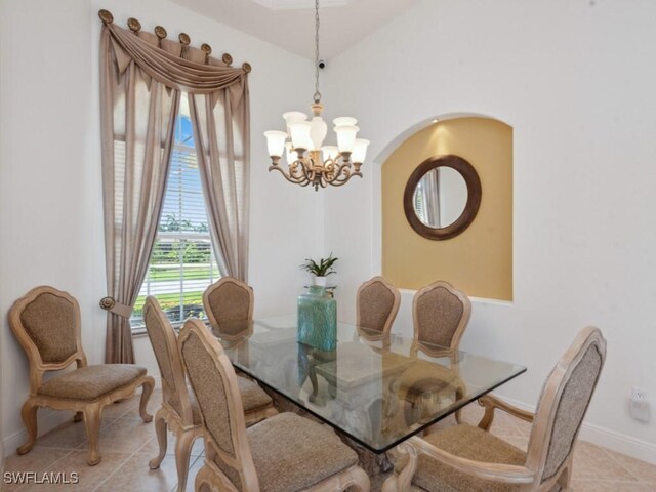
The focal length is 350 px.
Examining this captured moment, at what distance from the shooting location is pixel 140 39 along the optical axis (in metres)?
3.17

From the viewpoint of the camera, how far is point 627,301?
90.0 inches

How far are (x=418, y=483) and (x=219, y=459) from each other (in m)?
0.80

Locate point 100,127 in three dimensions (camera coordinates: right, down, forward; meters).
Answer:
(-1.95, -1.02, 3.00)

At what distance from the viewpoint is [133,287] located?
3098 mm

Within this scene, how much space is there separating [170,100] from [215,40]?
0.94 m

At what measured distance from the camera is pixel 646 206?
2213mm

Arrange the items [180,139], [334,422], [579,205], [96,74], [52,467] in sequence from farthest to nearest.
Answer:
[180,139] → [96,74] → [579,205] → [52,467] → [334,422]

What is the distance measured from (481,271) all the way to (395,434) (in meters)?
2.27

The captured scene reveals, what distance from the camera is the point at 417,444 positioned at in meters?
1.32

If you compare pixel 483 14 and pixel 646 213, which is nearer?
pixel 646 213

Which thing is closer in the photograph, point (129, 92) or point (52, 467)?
point (52, 467)

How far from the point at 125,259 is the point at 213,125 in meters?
1.58

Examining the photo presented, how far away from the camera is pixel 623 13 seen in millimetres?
2275

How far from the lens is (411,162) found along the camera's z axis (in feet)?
12.5

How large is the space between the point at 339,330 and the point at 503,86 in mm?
2416

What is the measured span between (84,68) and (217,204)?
1543mm

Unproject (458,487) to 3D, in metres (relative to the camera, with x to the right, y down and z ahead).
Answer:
(0.48, 0.88, 1.27)

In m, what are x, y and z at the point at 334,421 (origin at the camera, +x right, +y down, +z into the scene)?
(0.03, 0.70, 1.39)

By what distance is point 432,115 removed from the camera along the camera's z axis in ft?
11.1

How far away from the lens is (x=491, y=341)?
2.98m

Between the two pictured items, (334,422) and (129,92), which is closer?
(334,422)

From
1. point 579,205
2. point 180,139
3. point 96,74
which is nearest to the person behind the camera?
point 579,205
